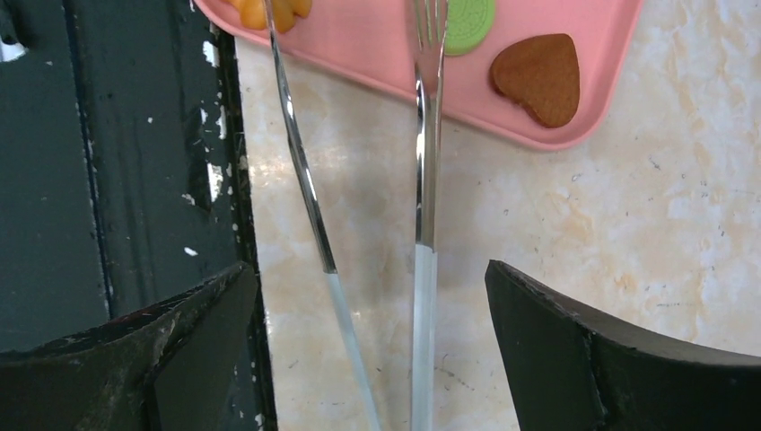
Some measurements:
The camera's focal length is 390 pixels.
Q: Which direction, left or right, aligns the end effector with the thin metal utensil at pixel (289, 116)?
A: Left.
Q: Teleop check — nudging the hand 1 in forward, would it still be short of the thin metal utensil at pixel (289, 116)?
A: Yes.
